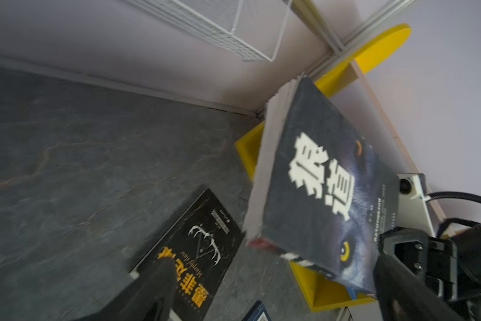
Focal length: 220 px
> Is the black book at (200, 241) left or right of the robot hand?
left
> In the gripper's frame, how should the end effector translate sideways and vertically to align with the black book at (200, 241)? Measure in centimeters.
left: 13.8 cm, down: 27.5 cm
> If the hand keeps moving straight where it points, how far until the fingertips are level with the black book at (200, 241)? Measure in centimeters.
roughly 25.5 cm
